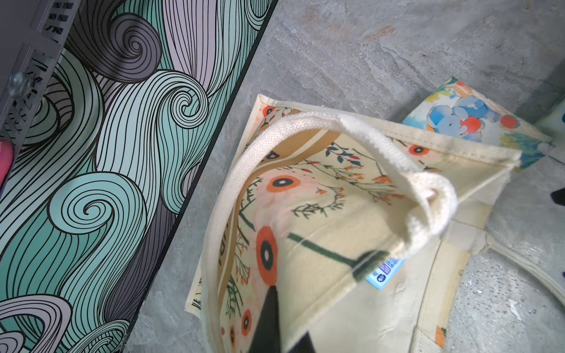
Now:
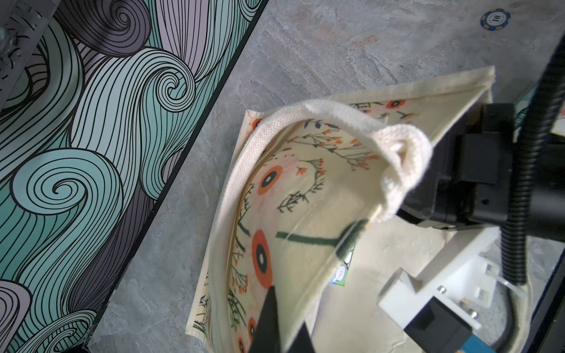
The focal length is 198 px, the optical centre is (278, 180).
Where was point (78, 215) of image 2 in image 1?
[107, 233]
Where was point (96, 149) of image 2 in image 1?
[119, 171]
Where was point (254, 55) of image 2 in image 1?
[263, 63]
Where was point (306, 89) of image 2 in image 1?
[317, 92]
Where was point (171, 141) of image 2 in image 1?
[188, 156]
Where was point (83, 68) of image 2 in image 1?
[103, 97]
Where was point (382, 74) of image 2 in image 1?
[401, 67]
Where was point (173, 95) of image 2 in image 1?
[187, 112]
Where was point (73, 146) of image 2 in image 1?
[99, 169]
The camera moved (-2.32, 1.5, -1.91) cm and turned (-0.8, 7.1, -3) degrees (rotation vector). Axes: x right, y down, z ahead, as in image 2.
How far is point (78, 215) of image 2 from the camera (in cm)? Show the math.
In image 1: (107, 233)
Lens distortion: small
Without the rotation = (107, 233) rotated by (0.8, -7.1, 3) degrees = (57, 226)
Parallax in x = 57 − 78 = -21 px
Pixels from centre = 57 − 278 = -221 px
Depth = (focal length × move right − pixels from centre × move ahead) ÷ parallax = (198 × (-2.32) − (-221) × (-1.91)) ÷ (-21) = (-459.36 − 422.11) ÷ (-21) = -881.47 ÷ (-21) = 42.0 cm
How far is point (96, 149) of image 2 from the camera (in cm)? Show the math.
In image 1: (119, 171)
Lens distortion: small
Without the rotation = (119, 171) rotated by (0.8, -7.1, 3) degrees = (75, 157)
Parallax in x = 75 − 96 = -21 px
Pixels from centre = 75 − 278 = -203 px
Depth = (focal length × move right − pixels from centre × move ahead) ÷ parallax = (198 × (-2.32) − (-203) × (-1.91)) ÷ (-21) = (-459.36 − 387.73) ÷ (-21) = -847.09 ÷ (-21) = 40.3 cm
